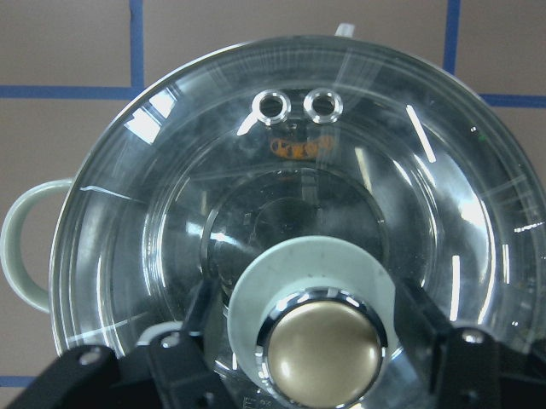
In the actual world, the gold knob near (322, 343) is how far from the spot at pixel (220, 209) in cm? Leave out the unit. 12.5
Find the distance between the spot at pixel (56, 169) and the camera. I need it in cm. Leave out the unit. 31.2
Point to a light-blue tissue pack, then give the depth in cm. not in frame
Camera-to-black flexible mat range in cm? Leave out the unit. not in this picture
